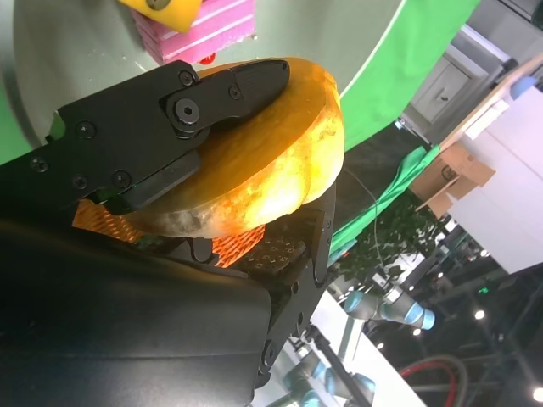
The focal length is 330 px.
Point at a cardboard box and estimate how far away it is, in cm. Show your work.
Location: (455, 173)
Edge pixels: (424, 206), (473, 157)
Apparent size = sqrt((473 - 424)^2 + (206 - 157)^2) = 69 px
Physical size ≈ 48.2 cm
Depth = focal length * physical size / apparent size = 330 * 48.2 / 69 = 230.5 cm
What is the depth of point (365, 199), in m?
1.083
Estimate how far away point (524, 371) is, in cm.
394.2
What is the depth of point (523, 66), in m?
1.705
